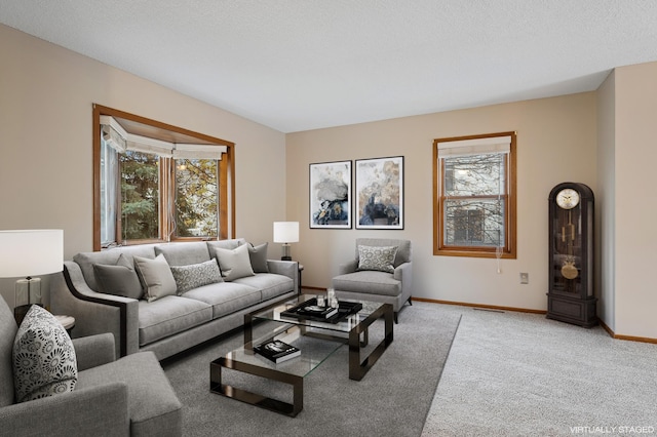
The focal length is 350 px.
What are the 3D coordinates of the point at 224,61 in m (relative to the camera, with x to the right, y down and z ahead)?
(-0.99, -1.50, 3.28)

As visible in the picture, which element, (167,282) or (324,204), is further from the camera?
(324,204)

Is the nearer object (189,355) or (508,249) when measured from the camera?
(189,355)

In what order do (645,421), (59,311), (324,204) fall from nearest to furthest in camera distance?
(645,421)
(59,311)
(324,204)

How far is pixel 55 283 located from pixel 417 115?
4.66 m

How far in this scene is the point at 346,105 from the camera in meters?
4.60

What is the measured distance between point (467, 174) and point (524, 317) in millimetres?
1986

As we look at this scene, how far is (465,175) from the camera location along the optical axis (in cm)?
488

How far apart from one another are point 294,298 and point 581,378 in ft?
8.96

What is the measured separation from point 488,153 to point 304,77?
8.79 feet

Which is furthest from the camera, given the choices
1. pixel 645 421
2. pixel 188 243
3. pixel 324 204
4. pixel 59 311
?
pixel 324 204

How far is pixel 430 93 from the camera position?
4.19 metres

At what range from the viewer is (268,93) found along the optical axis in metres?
4.14

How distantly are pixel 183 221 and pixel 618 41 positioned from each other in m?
5.01

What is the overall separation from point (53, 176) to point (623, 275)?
5444 mm

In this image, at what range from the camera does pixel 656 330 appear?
3369 millimetres

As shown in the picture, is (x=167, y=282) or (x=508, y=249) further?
(x=508, y=249)

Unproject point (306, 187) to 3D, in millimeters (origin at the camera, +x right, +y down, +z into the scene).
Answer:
(-379, -537, 5922)

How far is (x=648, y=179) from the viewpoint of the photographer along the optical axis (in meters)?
3.40

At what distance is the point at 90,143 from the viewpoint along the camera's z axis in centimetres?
327

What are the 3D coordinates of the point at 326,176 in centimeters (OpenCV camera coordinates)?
(-3, -69, 575)

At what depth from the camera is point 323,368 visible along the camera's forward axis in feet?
9.18

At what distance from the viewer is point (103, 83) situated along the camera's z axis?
334 centimetres
